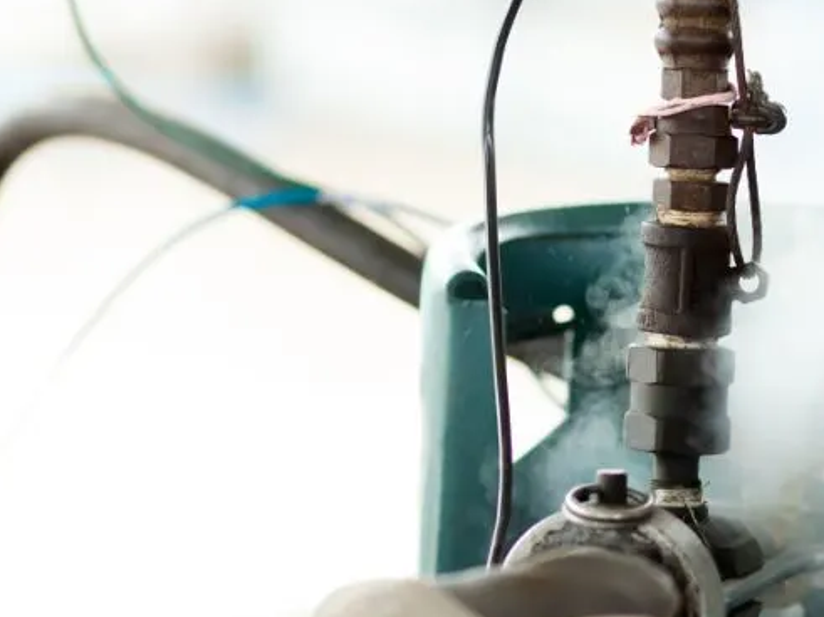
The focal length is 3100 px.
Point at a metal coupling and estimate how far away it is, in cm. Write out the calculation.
Location: (638, 537)
Edge pixels: (564, 502), (725, 607)
Size in the image = √((725 − 564)² + (607 − 502)²) = 192 px
Physical size ≈ 6.0 cm
Depth = focal length × physical size / size in the image = 3100 × 6.0 / 192 = 96.9 cm
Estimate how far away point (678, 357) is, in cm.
99.7
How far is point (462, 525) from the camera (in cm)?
108.2
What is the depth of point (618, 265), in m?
1.135
